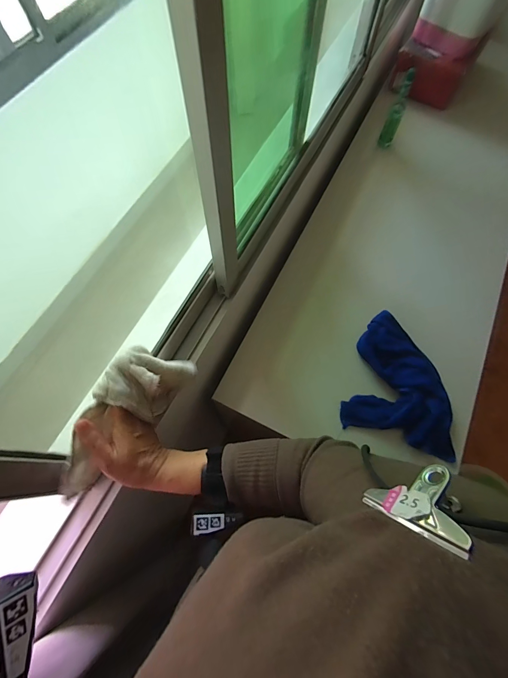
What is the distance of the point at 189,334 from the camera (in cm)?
58.6

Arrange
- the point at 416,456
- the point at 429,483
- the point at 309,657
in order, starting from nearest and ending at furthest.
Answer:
the point at 309,657 < the point at 429,483 < the point at 416,456

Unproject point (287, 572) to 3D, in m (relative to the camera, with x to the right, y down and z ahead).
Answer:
(0.022, 0.150, 0.204)

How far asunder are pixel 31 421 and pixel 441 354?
5.543ft

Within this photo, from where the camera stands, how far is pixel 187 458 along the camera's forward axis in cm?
41.5

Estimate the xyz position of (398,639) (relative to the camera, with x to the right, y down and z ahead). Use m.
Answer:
(0.066, 0.138, 0.146)

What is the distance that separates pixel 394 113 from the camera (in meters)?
0.873

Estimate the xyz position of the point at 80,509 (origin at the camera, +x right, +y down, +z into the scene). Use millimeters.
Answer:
(-263, 258, 480)

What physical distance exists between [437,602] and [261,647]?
0.105 m

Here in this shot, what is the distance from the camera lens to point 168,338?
0.528 meters

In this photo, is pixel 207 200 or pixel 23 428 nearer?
pixel 207 200

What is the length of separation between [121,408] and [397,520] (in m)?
0.320

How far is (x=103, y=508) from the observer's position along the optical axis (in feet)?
1.590

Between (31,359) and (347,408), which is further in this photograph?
(31,359)

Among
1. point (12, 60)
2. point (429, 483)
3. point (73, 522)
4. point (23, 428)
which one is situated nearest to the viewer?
point (429, 483)

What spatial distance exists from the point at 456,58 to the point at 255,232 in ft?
3.088

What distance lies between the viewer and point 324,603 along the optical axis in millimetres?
177

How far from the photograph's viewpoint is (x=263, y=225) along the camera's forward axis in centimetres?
64.5

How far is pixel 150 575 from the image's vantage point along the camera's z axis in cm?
76.1

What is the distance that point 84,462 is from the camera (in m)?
0.375

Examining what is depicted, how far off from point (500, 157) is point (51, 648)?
4.389ft

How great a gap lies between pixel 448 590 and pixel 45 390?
177.2 centimetres

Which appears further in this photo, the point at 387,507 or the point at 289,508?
the point at 289,508
